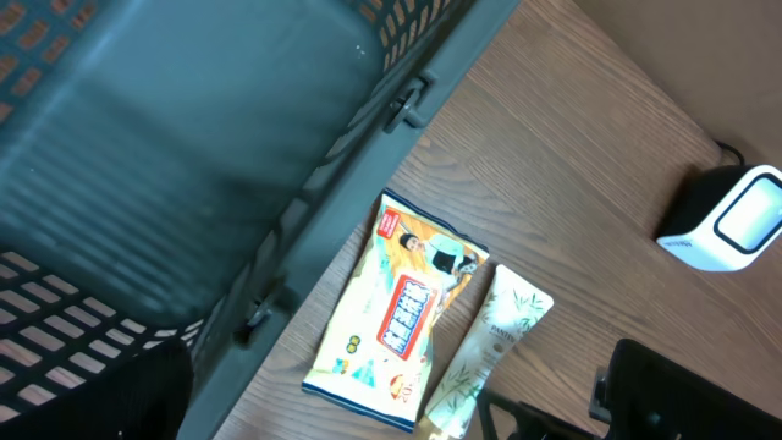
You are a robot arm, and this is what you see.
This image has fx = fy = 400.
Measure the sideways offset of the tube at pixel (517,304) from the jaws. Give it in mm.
138 millimeters right.
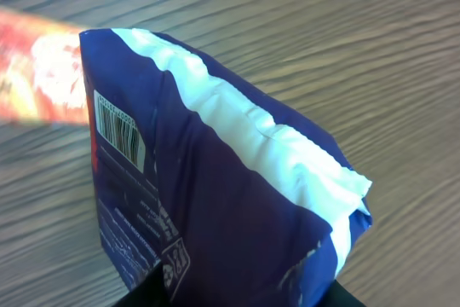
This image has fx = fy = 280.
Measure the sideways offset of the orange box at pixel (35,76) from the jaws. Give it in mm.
120 millimeters left.
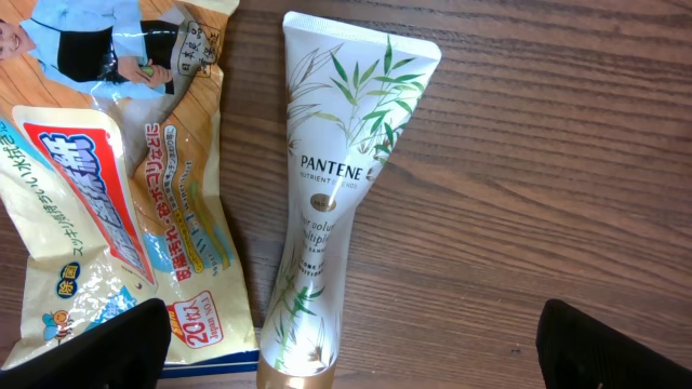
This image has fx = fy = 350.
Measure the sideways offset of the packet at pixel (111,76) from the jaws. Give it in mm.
93 millimeters left.
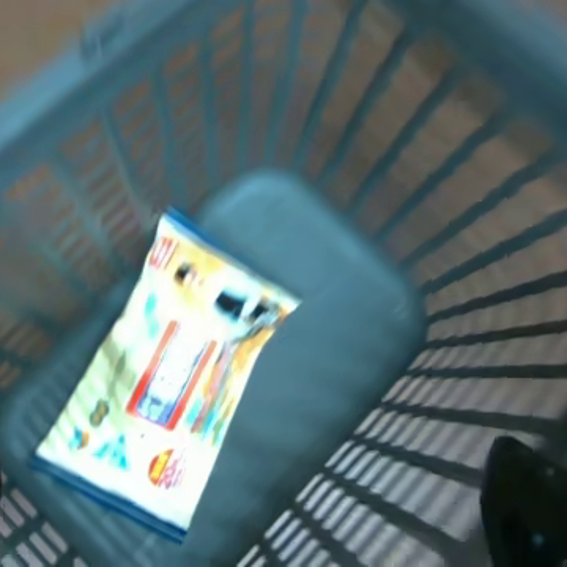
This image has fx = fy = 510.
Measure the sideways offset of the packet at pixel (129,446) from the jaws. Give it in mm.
81 millimeters left.
